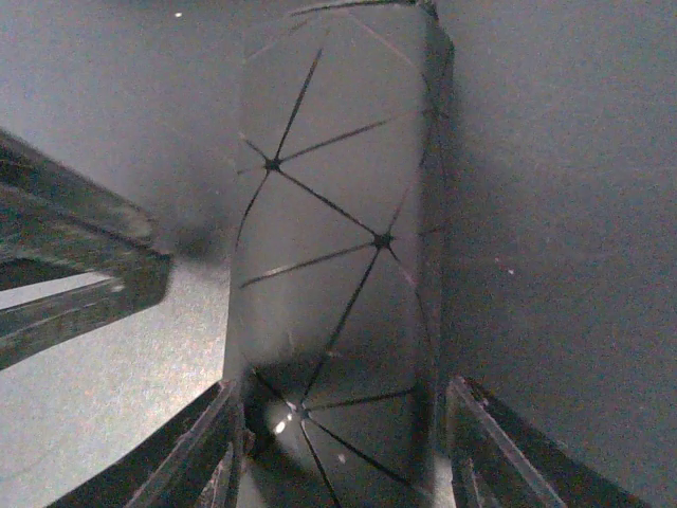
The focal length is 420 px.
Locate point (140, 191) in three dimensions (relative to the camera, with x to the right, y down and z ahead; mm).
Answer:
(-72, -24, 152)

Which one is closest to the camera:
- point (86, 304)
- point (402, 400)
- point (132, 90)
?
point (402, 400)

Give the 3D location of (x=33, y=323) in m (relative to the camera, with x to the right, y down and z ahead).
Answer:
(-0.075, 0.017, 0.101)

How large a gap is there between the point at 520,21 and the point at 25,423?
0.227 meters

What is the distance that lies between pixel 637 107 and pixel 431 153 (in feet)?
0.186

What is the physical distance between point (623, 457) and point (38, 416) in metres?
0.200

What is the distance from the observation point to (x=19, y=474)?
166 mm

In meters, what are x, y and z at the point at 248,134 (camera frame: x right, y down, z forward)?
(-0.021, -0.029, 0.101)

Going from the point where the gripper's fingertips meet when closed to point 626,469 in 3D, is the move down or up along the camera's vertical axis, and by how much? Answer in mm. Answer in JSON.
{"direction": "down", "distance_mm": 19}

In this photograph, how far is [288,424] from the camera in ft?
0.296

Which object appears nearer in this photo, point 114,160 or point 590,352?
point 590,352

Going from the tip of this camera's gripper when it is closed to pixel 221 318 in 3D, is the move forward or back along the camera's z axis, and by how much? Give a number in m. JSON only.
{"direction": "forward", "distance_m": 0.043}

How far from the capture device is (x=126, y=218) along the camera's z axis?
0.431 ft

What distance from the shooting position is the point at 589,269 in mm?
104

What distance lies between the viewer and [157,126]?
0.151 m

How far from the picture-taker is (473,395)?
0.084 m

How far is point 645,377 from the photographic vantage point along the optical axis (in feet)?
0.327

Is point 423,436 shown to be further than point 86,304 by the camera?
No

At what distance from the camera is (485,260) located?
113mm

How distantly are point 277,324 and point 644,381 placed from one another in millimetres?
90

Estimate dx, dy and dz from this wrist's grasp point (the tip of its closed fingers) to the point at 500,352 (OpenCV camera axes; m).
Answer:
(0.042, -0.007, 0.015)

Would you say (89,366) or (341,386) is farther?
(89,366)

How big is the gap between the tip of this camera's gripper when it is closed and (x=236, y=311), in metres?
0.034

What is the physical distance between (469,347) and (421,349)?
0.101 ft

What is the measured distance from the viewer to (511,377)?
0.358 ft

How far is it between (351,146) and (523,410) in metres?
0.081

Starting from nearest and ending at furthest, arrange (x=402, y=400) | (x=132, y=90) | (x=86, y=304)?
(x=402, y=400)
(x=86, y=304)
(x=132, y=90)
